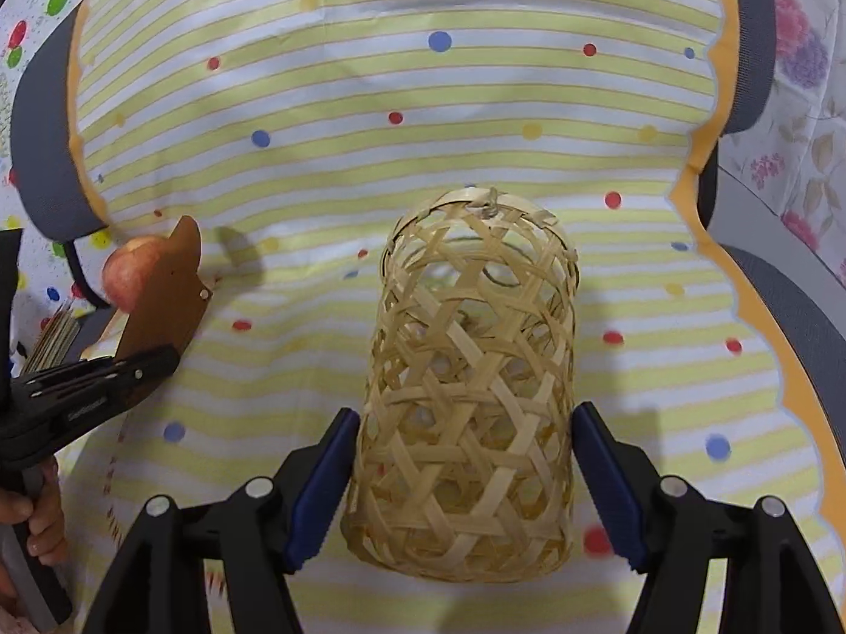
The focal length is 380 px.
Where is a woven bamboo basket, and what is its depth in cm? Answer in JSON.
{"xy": [471, 391], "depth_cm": 10.5}
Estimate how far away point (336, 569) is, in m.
0.121
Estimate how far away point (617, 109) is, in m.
0.225
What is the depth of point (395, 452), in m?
0.094
